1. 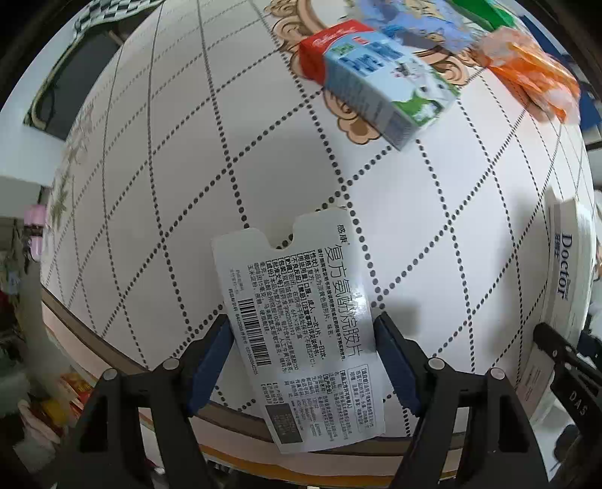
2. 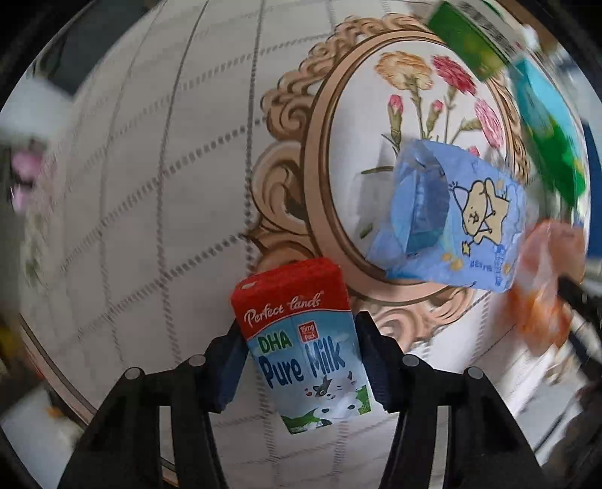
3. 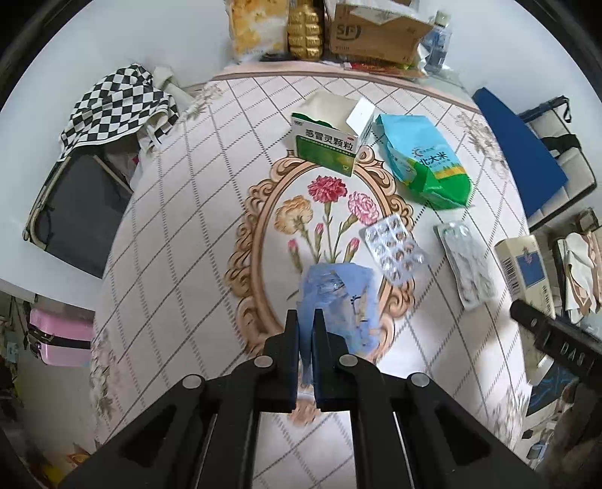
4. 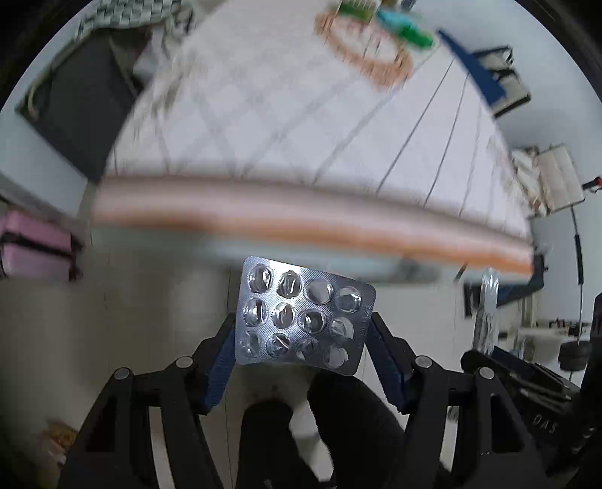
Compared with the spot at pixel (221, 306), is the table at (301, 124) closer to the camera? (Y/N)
Y

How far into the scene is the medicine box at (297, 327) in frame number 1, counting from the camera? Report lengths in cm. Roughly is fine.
About 12 centimeters

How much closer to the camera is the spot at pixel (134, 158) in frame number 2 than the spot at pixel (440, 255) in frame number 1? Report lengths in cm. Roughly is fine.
5 centimeters

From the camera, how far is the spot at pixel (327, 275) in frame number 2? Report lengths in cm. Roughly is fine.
About 10 centimeters

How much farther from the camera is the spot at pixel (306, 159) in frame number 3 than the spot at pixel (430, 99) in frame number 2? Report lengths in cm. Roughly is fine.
18 centimeters

